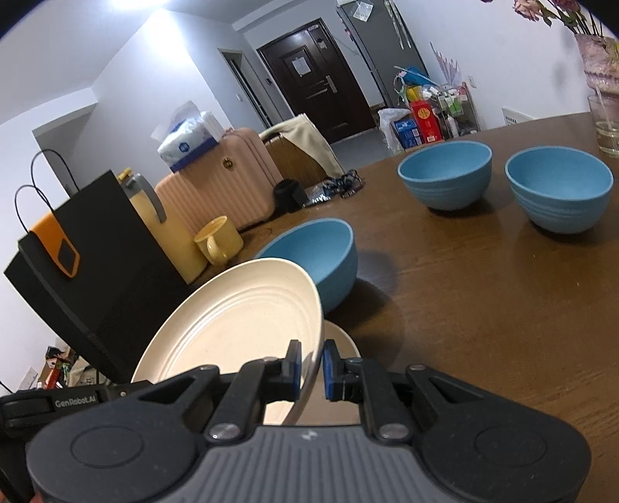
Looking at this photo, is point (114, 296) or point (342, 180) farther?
point (342, 180)

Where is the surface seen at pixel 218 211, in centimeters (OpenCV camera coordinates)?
(-23.9, -17.2, 69.6)

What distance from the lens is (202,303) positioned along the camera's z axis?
0.795 ft

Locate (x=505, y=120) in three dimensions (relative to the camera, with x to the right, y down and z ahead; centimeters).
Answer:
(107.9, -87.8, 114.2)

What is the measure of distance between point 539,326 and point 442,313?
0.10 meters

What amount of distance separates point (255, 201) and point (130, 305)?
0.38m

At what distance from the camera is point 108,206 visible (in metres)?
0.44

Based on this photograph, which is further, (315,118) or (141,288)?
(315,118)

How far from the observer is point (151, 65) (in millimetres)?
2053

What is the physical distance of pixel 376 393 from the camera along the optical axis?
7.2 centimetres

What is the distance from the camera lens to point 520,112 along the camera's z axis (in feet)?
3.12

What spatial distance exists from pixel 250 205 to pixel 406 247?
1.403 feet

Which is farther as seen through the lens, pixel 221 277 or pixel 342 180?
pixel 342 180

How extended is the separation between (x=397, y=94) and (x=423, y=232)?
279.8 cm

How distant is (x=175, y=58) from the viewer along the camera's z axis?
2.02m

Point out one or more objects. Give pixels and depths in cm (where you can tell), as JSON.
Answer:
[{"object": "glass", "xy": [606, 124]}, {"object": "held plate", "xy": [240, 329], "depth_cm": 21.2}, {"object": "plates", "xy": [258, 316], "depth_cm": 20.9}]

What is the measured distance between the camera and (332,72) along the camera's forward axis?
12.555 ft

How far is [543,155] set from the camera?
27.1cm
